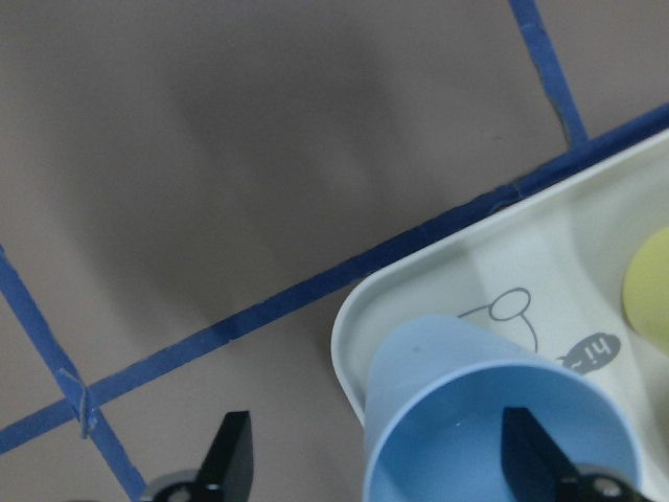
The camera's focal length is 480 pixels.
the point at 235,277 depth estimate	7.9 inches
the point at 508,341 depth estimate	7.7 inches
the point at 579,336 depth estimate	8.2 inches
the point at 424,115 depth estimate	7.7 inches
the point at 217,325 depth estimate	8.0 inches
